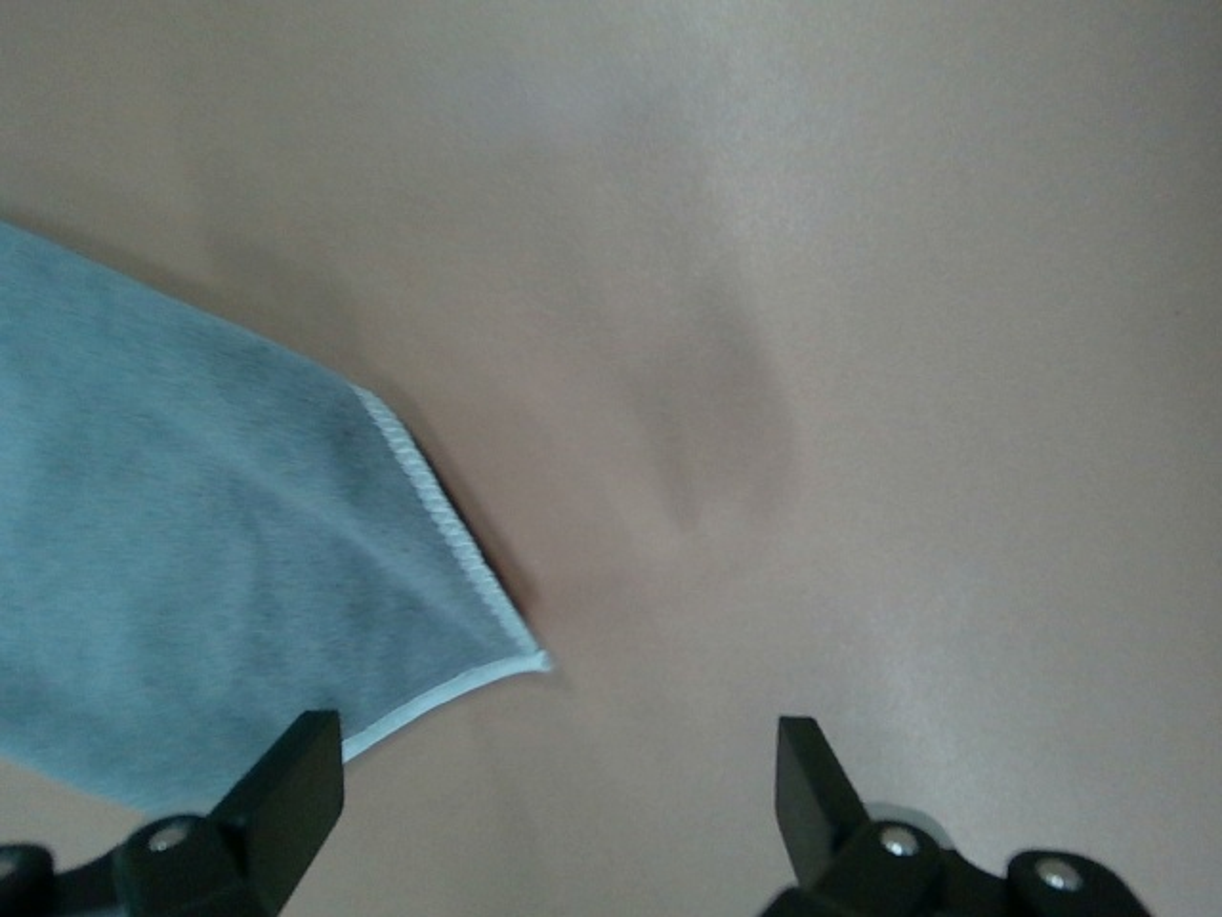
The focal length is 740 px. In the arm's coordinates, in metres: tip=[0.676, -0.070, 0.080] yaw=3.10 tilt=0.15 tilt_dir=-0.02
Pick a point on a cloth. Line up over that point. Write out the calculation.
Cloth: at (212, 572)
Going straight down, the gripper lands at: (617, 614)
Offset right in the picture ~ -0.143 m
Offset up in the picture ~ 0.011 m
Picture right, in the arm's axes = (cos(yaw), sin(yaw)) = (cos(3.10), sin(3.10)) = (-0.999, 0.042)
Picture up, in the arm's axes = (-sin(yaw), cos(yaw)) = (-0.042, -0.999)
Move = offset right * picture right + offset up * picture up = -0.143 * (-0.999, 0.042) + 0.011 * (-0.042, -0.999) = (0.142, -0.017) m
Goal = tip + move = (0.676, -0.070) + (0.142, -0.017) = (0.818, -0.087) m
Length of the move = sqrt(0.142**2 + (-0.017)**2) = 0.143 m
Already lined up (within 0.02 m)? 0.143 >= 0.02, so no
